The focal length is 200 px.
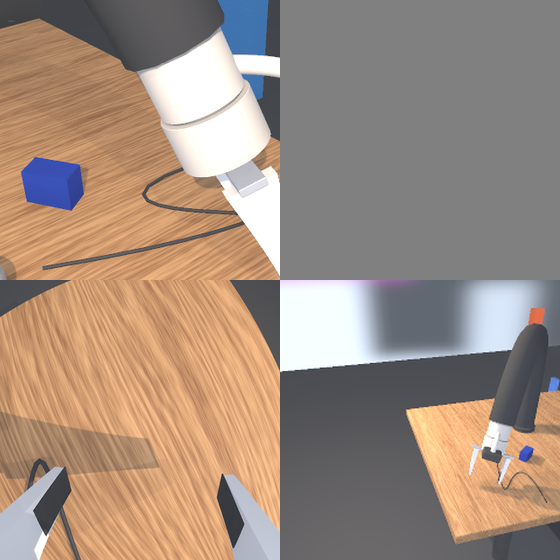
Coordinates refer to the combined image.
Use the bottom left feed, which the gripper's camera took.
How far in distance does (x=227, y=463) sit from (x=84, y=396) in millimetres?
110

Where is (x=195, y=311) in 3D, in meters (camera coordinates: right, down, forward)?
(0.041, -0.085, 0.135)

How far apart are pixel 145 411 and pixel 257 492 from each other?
11.1 centimetres

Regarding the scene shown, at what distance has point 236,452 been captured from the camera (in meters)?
0.134

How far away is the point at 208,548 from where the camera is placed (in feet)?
0.424

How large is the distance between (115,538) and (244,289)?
1632 millimetres

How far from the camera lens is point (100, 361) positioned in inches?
5.05

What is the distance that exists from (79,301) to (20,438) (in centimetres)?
10.7

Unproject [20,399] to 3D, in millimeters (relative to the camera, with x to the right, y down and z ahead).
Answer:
(-84, -14, 123)

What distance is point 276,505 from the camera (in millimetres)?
135

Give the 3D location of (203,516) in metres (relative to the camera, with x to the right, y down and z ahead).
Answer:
(0.045, 0.071, 0.130)

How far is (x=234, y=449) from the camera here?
133mm

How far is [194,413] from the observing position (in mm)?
132

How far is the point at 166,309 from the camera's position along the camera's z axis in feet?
0.437

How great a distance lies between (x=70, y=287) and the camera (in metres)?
0.128

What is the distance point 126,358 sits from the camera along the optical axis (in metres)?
0.130
